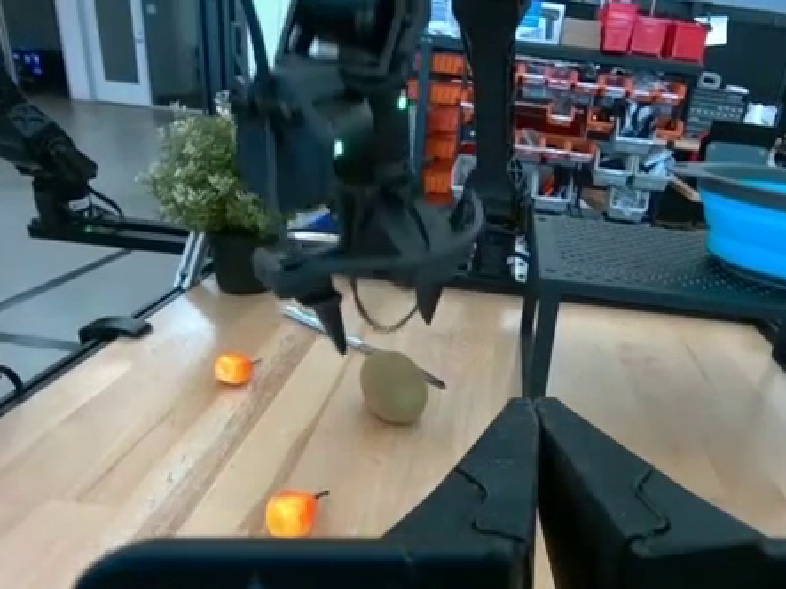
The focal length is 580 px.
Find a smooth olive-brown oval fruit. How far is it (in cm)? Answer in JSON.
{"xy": [394, 391], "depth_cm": 46.6}
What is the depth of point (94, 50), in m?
5.135
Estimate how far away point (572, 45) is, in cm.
208.9
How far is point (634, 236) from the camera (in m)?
0.588
